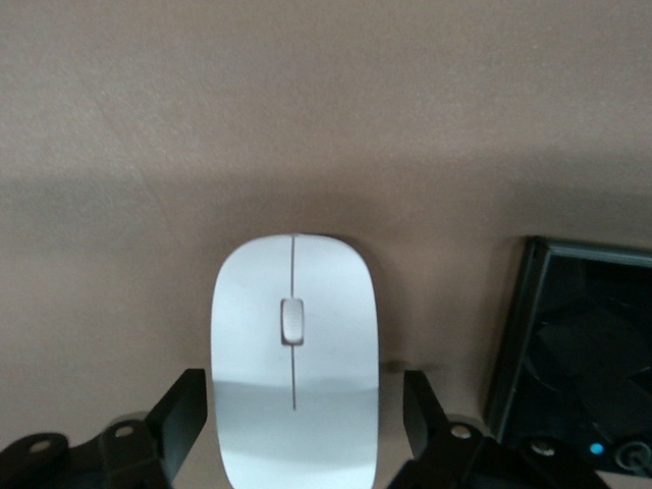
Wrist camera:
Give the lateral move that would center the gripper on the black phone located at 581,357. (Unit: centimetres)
right 9.4 cm
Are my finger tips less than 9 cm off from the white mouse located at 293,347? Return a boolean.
true
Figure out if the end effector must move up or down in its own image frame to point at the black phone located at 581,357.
up
